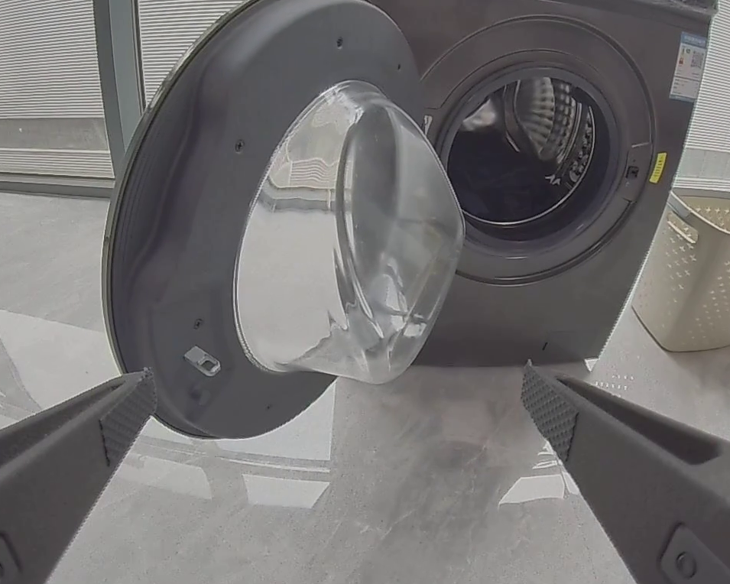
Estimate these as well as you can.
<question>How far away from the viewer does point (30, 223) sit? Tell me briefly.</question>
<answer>Maybe 1.143 m.</answer>
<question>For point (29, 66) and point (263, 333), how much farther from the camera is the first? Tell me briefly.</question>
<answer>Around 0.730 m deeper.</answer>
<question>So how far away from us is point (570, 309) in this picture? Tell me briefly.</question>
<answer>About 0.772 m.</answer>
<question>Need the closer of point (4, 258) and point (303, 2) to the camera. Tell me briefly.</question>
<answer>Pretty sure it's point (303, 2).</answer>
